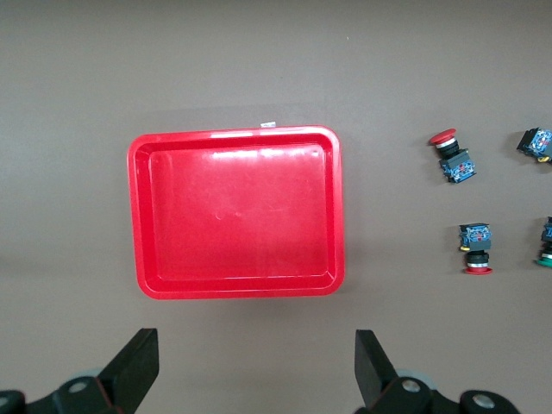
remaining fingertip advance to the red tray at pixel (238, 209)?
approx. 38.3 cm
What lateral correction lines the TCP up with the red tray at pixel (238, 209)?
left 5.6 cm
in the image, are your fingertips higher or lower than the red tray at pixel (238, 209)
lower
